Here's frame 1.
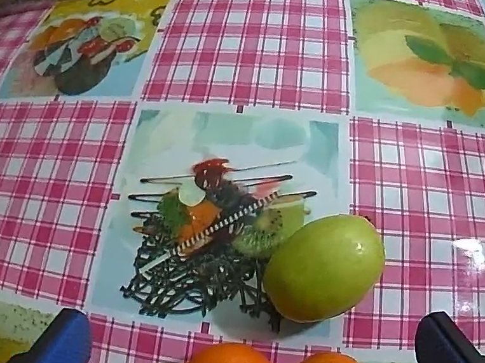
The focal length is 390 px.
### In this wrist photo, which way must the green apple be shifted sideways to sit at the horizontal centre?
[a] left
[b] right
[a]

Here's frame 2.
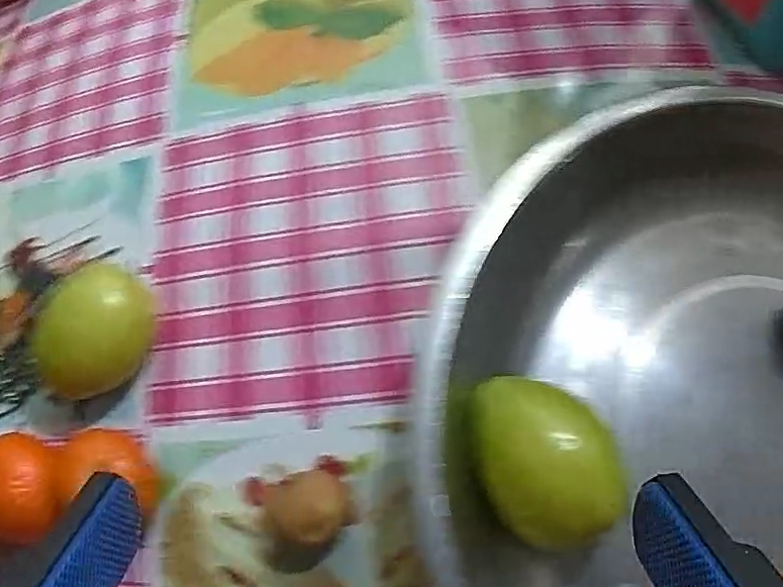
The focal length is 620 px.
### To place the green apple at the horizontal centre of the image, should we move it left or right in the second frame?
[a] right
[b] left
[a]

